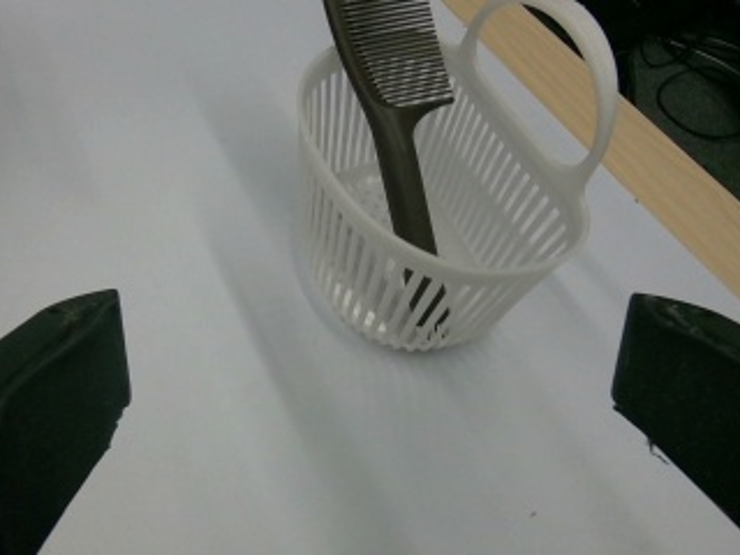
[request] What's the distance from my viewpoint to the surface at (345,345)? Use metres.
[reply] 0.257 metres
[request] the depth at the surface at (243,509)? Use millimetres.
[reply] 210 millimetres
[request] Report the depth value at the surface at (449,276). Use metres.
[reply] 0.188 metres
